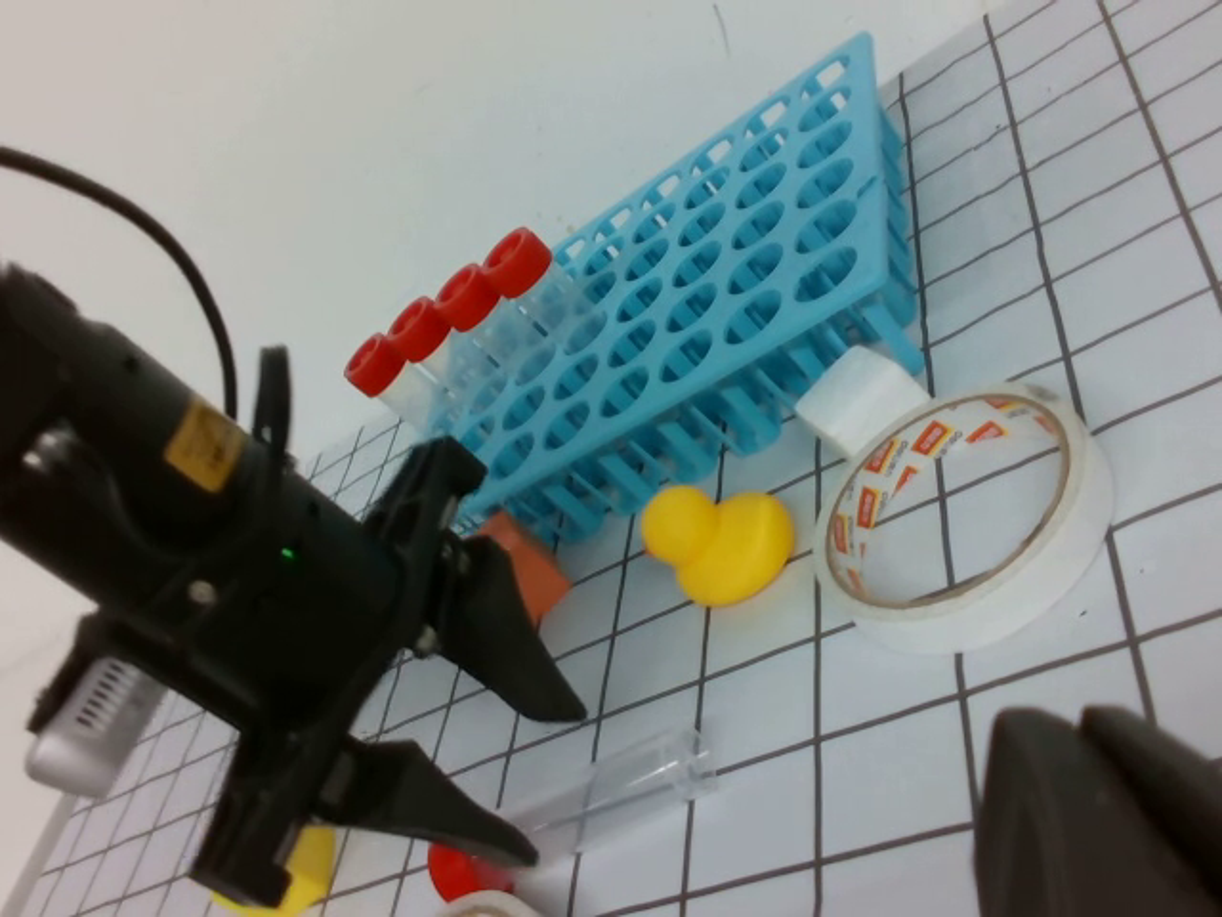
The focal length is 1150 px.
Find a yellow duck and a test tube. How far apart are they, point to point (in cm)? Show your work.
Yellow duck: pixel (728, 549), depth: about 40.6 cm
Test tube: pixel (520, 268), depth: about 51.7 cm
Offset across the image: about 14.4 cm
Depth offset = 51.7 - 40.6 = 11.1 cm
Distance = sqrt(offset across the image^2 + depth offset^2) = sqrt(14.4^2 + 11.1^2) = 18.2 cm
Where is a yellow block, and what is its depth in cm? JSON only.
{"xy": [312, 860], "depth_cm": 47.6}
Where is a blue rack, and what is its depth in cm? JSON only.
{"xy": [753, 262], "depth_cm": 46.6}
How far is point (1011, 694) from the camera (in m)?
0.32
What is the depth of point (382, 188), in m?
0.68
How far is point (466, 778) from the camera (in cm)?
46.1
